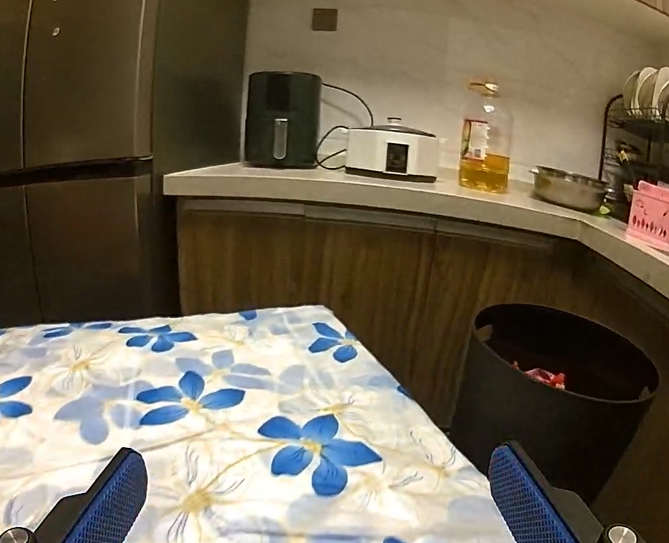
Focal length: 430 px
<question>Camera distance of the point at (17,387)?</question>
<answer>The point at (17,387) sits about 33.3 centimeters away.</answer>
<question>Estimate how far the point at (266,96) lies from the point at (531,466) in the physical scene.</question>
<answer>Around 124.5 centimeters, point to point.</answer>
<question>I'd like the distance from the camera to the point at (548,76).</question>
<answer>Roughly 126.6 centimeters.</answer>
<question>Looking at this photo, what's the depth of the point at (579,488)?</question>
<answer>Around 32.5 centimeters.</answer>
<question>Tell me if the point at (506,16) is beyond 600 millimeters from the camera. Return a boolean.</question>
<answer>True</answer>
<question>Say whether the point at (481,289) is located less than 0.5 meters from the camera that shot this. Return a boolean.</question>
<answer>False</answer>
